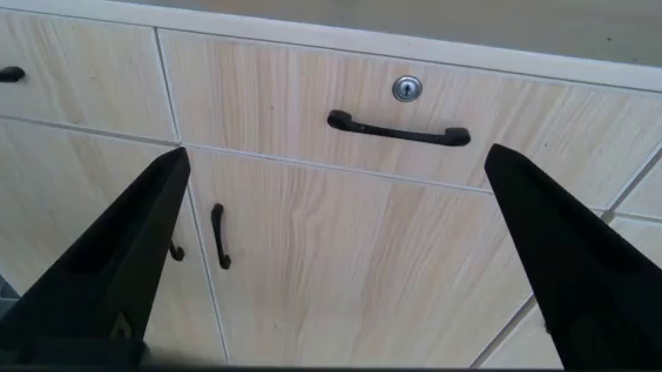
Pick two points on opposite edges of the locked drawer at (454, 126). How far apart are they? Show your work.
True span ≈ 41.3 cm
Endpoints: (170, 87), (648, 154)
Apparent span = √((648 - 170)² + (154 - 87)²) = 483 px
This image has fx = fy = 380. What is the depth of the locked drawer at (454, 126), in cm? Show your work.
Distance from the camera = focal length · true span / apparent span = 380 · 41.3 / 483 = 32.5 cm
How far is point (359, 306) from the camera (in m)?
0.54
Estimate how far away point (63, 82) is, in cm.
35.8
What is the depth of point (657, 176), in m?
0.33
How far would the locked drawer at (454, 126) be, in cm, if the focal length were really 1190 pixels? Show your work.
Distance from the camera = focal length · true span / apparent span = 1190 · 41.3 / 483 = 101.8 cm
